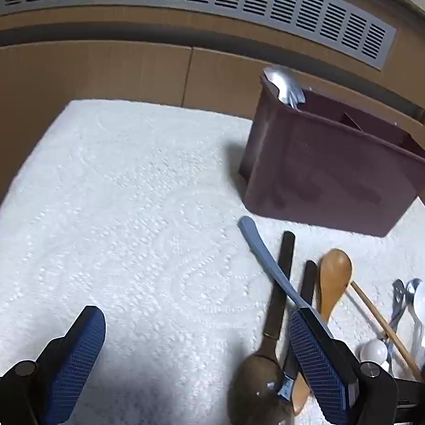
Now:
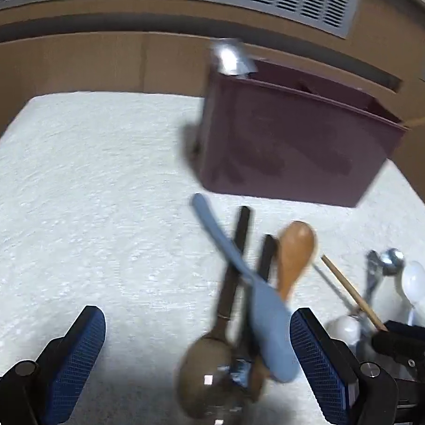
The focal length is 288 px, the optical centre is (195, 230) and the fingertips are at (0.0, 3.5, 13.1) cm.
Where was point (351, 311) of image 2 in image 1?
[378, 335]
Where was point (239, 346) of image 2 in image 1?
[284, 364]
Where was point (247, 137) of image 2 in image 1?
[291, 163]
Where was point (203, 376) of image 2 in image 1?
[252, 391]
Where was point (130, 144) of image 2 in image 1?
[176, 160]
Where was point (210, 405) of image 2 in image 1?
[258, 418]
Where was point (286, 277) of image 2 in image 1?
[325, 301]
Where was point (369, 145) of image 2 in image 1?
[401, 180]
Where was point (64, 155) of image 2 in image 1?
[111, 166]
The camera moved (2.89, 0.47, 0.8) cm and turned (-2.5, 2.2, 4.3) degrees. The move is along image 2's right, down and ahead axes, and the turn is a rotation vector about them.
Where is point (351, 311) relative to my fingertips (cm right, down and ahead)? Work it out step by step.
Same point in image 1: (378, 335)
Lens distortion: too large to triangulate
Estimated depth ≈ 18.3 cm
Right of the camera ≈ 11.4 cm
Down from the camera ≈ 5.9 cm
From the fingertips = (right, down, depth) - fingertips = (11.4, 5.9, 18.3) - (0.0, 3.5, 13.1) = (11.4, 2.4, 5.2) cm
If I closed now, would that point be between the fingertips? no
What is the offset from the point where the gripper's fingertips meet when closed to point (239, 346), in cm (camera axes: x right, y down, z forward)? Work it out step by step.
Same point in image 1: (284, 364)
Lens distortion: too large to triangulate
Estimated depth ≈ 14.7 cm
Right of the camera ≈ 2.4 cm
Down from the camera ≈ 6.3 cm
From the fingertips = (right, down, depth) - fingertips = (2.4, 6.3, 14.7) - (0.0, 3.5, 13.1) = (2.4, 2.8, 1.6) cm
If I closed now, would that point be between the fingertips? no
